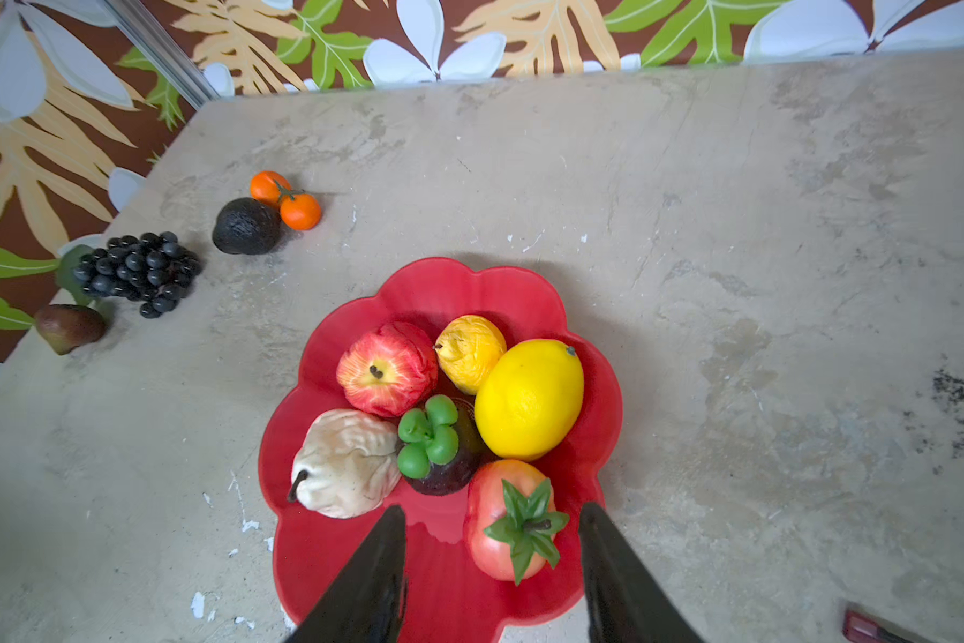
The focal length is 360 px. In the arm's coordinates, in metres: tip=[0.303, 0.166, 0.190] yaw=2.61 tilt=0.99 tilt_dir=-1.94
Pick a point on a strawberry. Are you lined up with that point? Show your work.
Strawberry: at (510, 520)
Going straight down, the gripper lands at: (537, 530)
Error right in the image ≈ -0.013 m
Error up in the image ≈ 0.005 m
Image right, in the arm's axes = (cos(yaw), sin(yaw)) = (cos(2.61), sin(2.61)) = (-0.862, 0.507)
Image up, in the arm's axes = (-sin(yaw), cos(yaw)) = (-0.507, -0.862)
Move = error right × image right + error up × image up = -0.013 × (-0.862, 0.507) + 0.005 × (-0.507, -0.862) = (0.009, -0.011) m
New position = tip + move = (0.303, 0.166) + (0.009, -0.011) = (0.312, 0.155) m
Distance to move = √(0.009² + (-0.011)²) = 0.014 m
Lined up (within 0.02 m)? 0.014 < 0.02, so yes
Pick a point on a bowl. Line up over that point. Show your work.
Bowl: at (438, 290)
Going straight down, the gripper lands at: (537, 530)
Error right in the image ≈ -0.075 m
Error up in the image ≈ 0.168 m
Image right, in the arm's axes = (cos(yaw), sin(yaw)) = (cos(2.61), sin(2.61)) = (-0.862, 0.507)
Image up, in the arm's axes = (-sin(yaw), cos(yaw)) = (-0.507, -0.862)
Move = error right × image right + error up × image up = -0.075 × (-0.862, 0.507) + 0.168 × (-0.507, -0.862) = (-0.021, -0.183) m
New position = tip + move = (0.303, 0.166) + (-0.021, -0.183) = (0.282, -0.017) m
Distance to move = √((-0.021)² + (-0.183)²) = 0.184 m
Already lined up (within 0.02 m)? 0.184 ≥ 0.02, so no
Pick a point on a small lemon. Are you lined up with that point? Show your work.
Small lemon: at (469, 354)
Going straight down, the gripper lands at: (537, 530)
Error right in the image ≈ -0.042 m
Error up in the image ≈ 0.104 m
Image right, in the arm's axes = (cos(yaw), sin(yaw)) = (cos(2.61), sin(2.61)) = (-0.862, 0.507)
Image up, in the arm's axes = (-sin(yaw), cos(yaw)) = (-0.507, -0.862)
Move = error right × image right + error up × image up = -0.042 × (-0.862, 0.507) + 0.104 × (-0.507, -0.862) = (-0.017, -0.111) m
New position = tip + move = (0.303, 0.166) + (-0.017, -0.111) = (0.286, 0.055) m
Distance to move = √((-0.017)² + (-0.111)²) = 0.112 m
Lined up (within 0.02 m)? 0.112 ≥ 0.02, so no
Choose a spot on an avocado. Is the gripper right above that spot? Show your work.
Avocado: at (245, 225)
Going straight down, the gripper lands at: (537, 530)
Error right in the image ≈ -0.297 m
Error up in the image ≈ 0.273 m
Image right, in the arm's axes = (cos(yaw), sin(yaw)) = (cos(2.61), sin(2.61)) = (-0.862, 0.507)
Image up, in the arm's axes = (-sin(yaw), cos(yaw)) = (-0.507, -0.862)
Move = error right × image right + error up × image up = -0.297 × (-0.862, 0.507) + 0.273 × (-0.507, -0.862) = (0.118, -0.386) m
New position = tip + move = (0.303, 0.166) + (0.118, -0.386) = (0.421, -0.220) m
Distance to move = √(0.118² + (-0.386)²) = 0.404 m
Lined up (within 0.02 m)? 0.404 ≥ 0.02, so no
